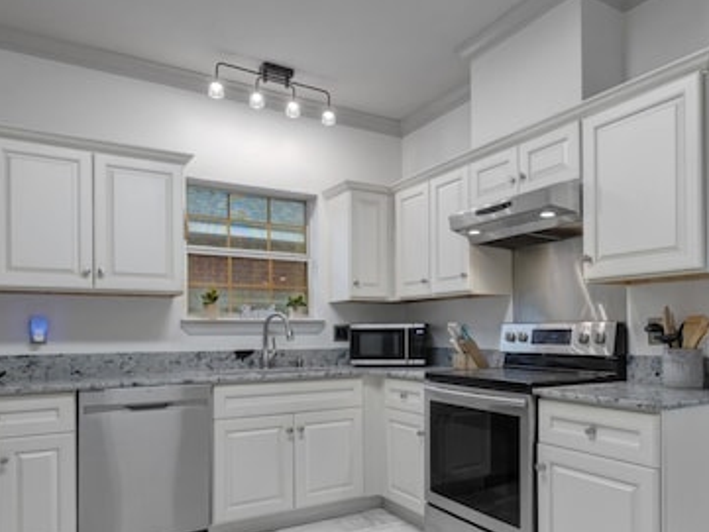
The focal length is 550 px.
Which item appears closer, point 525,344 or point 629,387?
point 629,387

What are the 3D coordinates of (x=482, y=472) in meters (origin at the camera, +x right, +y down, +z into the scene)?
(0.61, 0.98, 2.50)

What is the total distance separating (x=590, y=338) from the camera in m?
2.68

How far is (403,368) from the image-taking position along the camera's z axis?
11.7 ft

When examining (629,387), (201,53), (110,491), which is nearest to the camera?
(629,387)

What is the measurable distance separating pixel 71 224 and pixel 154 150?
612 mm

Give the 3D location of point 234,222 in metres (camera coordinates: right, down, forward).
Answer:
(-0.83, -0.29, 3.89)

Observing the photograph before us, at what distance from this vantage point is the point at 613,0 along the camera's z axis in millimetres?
2755

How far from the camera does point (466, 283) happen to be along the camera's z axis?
10.6ft

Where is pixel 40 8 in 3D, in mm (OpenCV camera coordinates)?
(-1618, -1310, 3004)

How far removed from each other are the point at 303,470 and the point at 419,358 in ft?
3.46

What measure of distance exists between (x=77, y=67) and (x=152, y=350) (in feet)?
5.64

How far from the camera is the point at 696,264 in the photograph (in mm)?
1979

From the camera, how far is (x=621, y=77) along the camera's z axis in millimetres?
2755

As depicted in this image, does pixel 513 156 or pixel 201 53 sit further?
pixel 201 53

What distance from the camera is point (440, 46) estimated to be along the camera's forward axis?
336cm

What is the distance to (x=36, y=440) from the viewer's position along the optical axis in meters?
2.52

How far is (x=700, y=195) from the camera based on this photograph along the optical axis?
1.99 metres

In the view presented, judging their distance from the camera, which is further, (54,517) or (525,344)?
(525,344)

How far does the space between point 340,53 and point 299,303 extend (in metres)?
1.65

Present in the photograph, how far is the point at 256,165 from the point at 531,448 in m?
2.61

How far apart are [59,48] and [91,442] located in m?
2.24

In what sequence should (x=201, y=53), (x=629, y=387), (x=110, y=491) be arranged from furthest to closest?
(x=201, y=53)
(x=110, y=491)
(x=629, y=387)
